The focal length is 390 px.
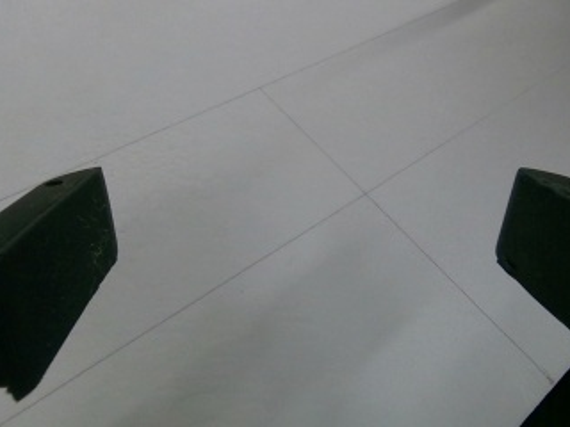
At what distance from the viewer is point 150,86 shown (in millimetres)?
224

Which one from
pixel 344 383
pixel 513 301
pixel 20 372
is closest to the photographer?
pixel 20 372

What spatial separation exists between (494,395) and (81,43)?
0.29m

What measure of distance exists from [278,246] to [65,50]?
0.613 ft

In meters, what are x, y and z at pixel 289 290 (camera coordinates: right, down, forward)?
(0.002, 0.033, 0.163)

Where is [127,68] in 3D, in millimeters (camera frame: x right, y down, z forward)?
(-95, -87, 231)

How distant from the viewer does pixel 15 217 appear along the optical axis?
0.213 ft

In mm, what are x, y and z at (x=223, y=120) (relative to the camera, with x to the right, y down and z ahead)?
(-34, -52, 213)

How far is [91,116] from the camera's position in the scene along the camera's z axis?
208 mm

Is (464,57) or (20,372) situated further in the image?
(464,57)

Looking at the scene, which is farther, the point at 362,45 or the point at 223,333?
the point at 362,45

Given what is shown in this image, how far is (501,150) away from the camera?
0.706 feet

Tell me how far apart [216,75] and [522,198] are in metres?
0.19

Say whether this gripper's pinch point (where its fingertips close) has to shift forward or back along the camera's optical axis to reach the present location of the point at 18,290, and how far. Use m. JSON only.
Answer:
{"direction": "back", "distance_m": 0.048}

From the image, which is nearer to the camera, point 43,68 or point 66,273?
point 66,273

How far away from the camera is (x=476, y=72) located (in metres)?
0.25

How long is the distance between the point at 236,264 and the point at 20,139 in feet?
0.43

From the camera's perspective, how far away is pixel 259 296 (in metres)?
0.16

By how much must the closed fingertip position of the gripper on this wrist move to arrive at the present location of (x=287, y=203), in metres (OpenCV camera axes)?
(-0.003, 0.000, 0.078)

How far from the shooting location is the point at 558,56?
26.6 cm

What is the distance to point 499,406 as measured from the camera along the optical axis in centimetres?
14.4

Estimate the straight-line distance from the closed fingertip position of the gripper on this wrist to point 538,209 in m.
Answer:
0.06

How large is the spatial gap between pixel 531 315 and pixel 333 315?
0.280 feet

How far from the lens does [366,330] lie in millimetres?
156

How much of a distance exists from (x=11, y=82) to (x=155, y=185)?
116 mm

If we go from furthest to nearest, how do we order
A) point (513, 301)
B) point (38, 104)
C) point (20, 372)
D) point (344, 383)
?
point (38, 104) → point (513, 301) → point (344, 383) → point (20, 372)

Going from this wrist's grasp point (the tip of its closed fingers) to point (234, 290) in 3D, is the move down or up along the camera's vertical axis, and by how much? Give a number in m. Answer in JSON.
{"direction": "down", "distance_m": 0.037}
